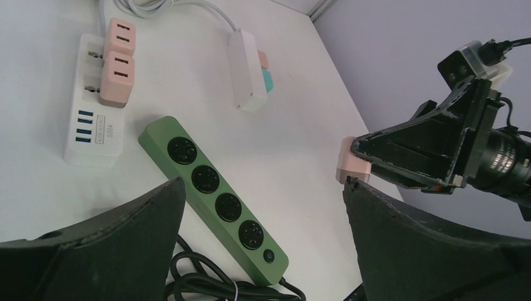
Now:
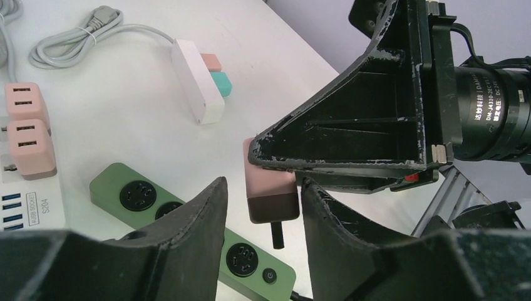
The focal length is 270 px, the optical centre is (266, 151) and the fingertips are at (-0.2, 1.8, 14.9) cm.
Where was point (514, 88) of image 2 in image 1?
[523, 156]
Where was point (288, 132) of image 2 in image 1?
[376, 141]
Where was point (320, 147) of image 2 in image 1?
[392, 155]
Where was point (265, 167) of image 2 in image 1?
[358, 156]
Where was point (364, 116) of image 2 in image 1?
[423, 146]
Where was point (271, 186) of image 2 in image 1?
[356, 167]
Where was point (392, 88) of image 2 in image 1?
[446, 134]
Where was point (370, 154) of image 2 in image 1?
[418, 168]
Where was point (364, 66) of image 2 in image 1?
[434, 116]
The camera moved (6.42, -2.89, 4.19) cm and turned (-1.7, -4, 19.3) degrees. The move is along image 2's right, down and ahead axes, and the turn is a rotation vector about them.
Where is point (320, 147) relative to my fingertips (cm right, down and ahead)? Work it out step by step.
Same point in image 1: (392, 155)
Lens distortion: small
Corrected for the turn = (392, 155) rotated by (1.7, 4, -19.3) degrees = (408, 100)
Parallax in x = 408 − 320 = 88 px
Pixels from centre = 408 − 266 = 142 px
Depth = (focal length × move right − pixels from centre × move ahead) ÷ parallax = (270 × 6.42 − 142 × 4.19) ÷ 88 = (1733.4 − 594.98) ÷ 88 = 1138.42 ÷ 88 = 12.9 cm
Right of the camera = (x − centre x) × depth ÷ focal length = (320 − 266) × 12.9 ÷ 270 = 2.6 cm
Down from the camera = (y − centre y) × depth ÷ focal length = (147 − 151) × 12.9 ÷ 270 = -0.2 cm
Offset = (right, down, depth) − fingertips = (2.6, -0.2, 12.9) − (-0.2, 1.8, 14.9) = (2.8, -2.0, -2.0) cm
If I closed now, would that point be between the fingertips? no
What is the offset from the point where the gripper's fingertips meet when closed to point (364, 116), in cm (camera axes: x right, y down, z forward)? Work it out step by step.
Same point in image 1: (423, 146)
Lens distortion: small
Corrected for the turn = (423, 146) rotated by (1.7, 4, -19.3) degrees = (437, 80)
Parallax in x = 437 − 364 = 73 px
Pixels from centre = 437 − 266 = 171 px
Depth = (focal length × move right − pixels from centre × move ahead) ÷ parallax = (270 × 6.42 − 171 × 4.19) ÷ 73 = (1733.4 − 716.49) ÷ 73 = 1016.91 ÷ 73 = 13.9 cm
Right of the camera = (x − centre x) × depth ÷ focal length = (364 − 266) × 13.9 ÷ 270 = 5.0 cm
Down from the camera = (y − centre y) × depth ÷ focal length = (116 − 151) × 13.9 ÷ 270 = -1.8 cm
Offset = (right, down, depth) − fingertips = (5.0, -1.8, 13.9) − (-0.2, 1.8, 14.9) = (5.2, -3.6, -1.0) cm
If I closed now, would that point be between the fingertips? no
